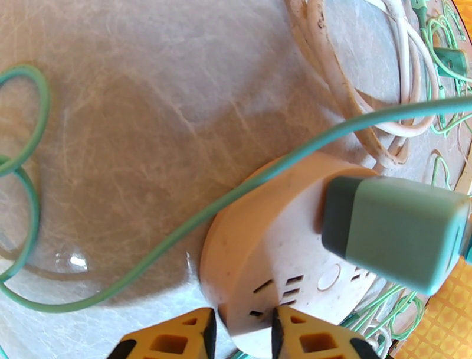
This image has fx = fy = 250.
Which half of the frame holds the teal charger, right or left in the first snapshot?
Right

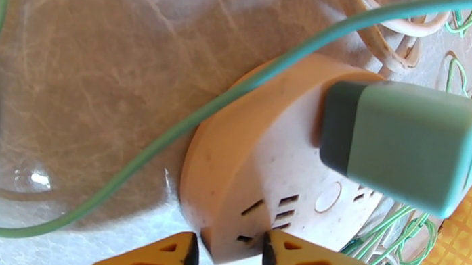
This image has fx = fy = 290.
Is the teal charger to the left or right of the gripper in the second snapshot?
Right

